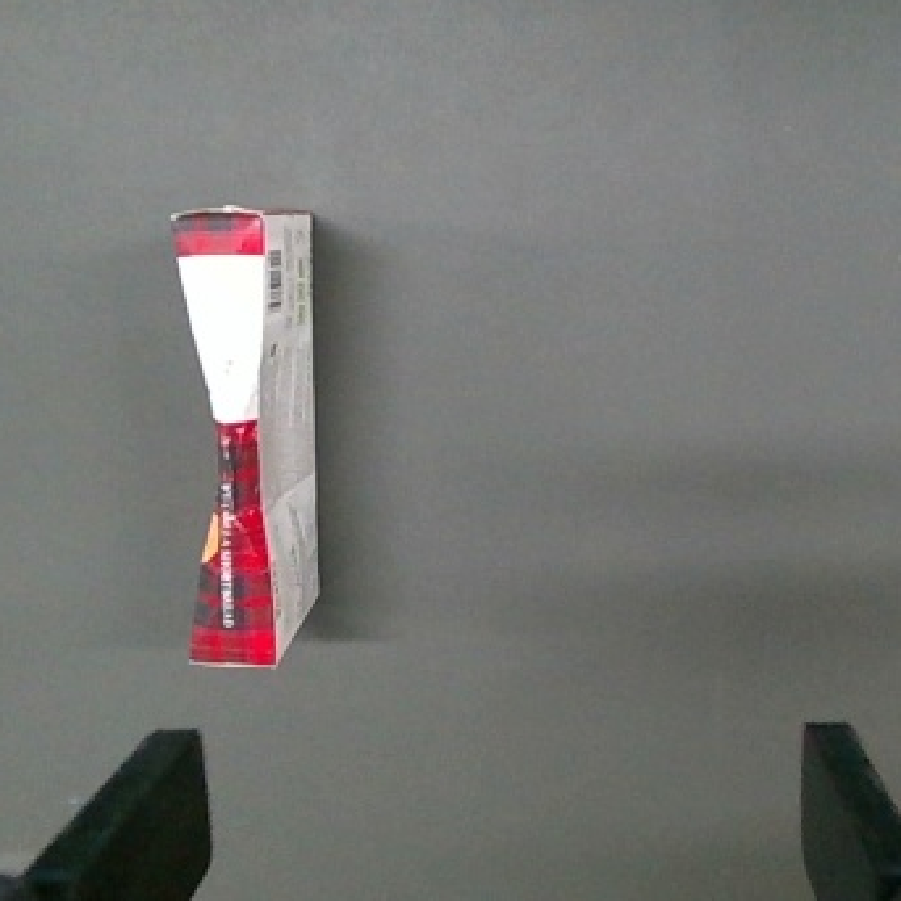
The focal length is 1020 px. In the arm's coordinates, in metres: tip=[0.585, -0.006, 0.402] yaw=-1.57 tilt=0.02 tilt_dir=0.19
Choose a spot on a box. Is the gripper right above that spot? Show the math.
Box: at (245, 258)
Where the gripper would land: (548, 399)
Offset right in the picture ~ -0.127 m
Offset up in the picture ~ 0.077 m
Picture right, in the arm's axes = (cos(yaw), sin(yaw)) = (cos(-1.57), sin(-1.57)) = (0.001, -1.000)
Picture up, in the arm's axes = (-sin(yaw), cos(yaw)) = (1.000, 0.001)
Move = offset right * picture right + offset up * picture up = -0.127 * (0.001, -1.000) + 0.077 * (1.000, 0.001) = (0.077, 0.127) m
Target = tip + move = (0.585, -0.006) + (0.077, 0.127) = (0.662, 0.121) m
Length of the move = sqrt(0.077**2 + 0.127**2) = 0.149 m
Lined up (within 0.02 m)? 0.149 >= 0.02, so no
